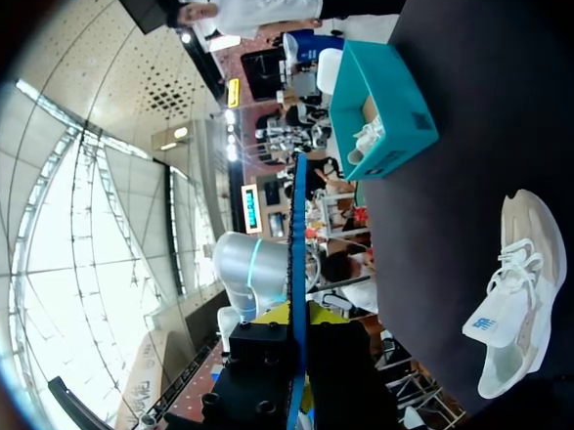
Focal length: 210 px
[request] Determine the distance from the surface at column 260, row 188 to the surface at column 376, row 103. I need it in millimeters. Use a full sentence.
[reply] Going straight from the surface at column 260, row 188 to the surface at column 376, row 103 covers 6406 mm.
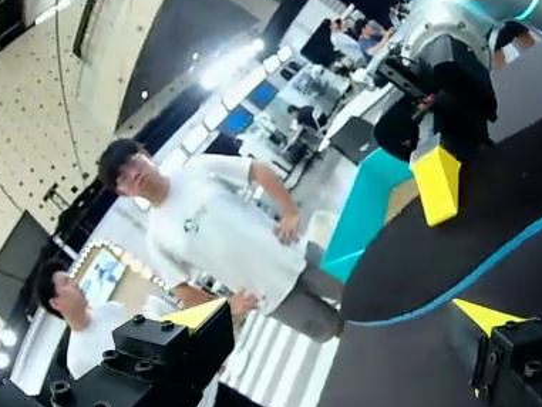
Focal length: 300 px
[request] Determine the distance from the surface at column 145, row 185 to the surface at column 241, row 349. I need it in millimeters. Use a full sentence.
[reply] Going straight from the surface at column 145, row 185 to the surface at column 241, row 349 covers 3127 mm.
